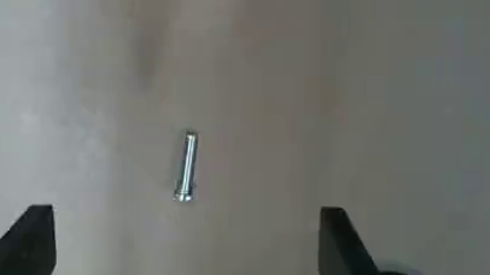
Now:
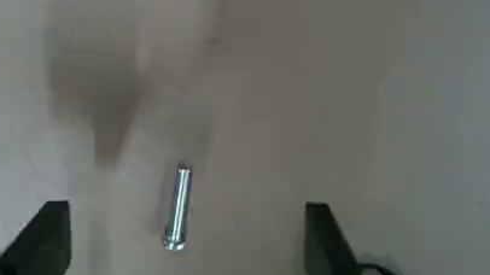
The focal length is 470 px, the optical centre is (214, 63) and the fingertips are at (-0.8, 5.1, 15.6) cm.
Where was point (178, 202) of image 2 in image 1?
[186, 160]
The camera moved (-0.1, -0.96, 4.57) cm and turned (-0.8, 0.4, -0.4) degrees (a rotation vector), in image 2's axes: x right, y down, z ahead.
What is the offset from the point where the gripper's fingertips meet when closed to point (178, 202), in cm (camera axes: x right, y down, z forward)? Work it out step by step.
Same point in image 1: (186, 160)
Lens distortion: small
Without the rotation = (186, 160) rotated by (0.8, -0.4, 0.4) degrees = (182, 153)
Parallax in y = 153 - 202 = -49 px
Pixels from centre = 153 - 63 = 90 px
Depth = (focal length * move down - pixels from centre * move ahead) / parallax = (470 * (-0.96) - 90 * 4.57) / (-49) = (-451.2 - 411.3) / (-49) = -862.5 / (-49) = 17.6 cm
Right of the camera = (x - centre x) * depth / focal length = (178 - 214) * 17.6 / 470 = -1.3 cm
Down from the camera = (y - centre y) * depth / focal length = (202 - 63) * 17.6 / 470 = 5.2 cm
Offset = (right, down, depth) - fingertips = (-1.3, 5.2, 17.6) - (-0.8, 5.1, 15.6) = (-0.5, 0.1, 2.0) cm
Would closing now pinch that exact spot? no
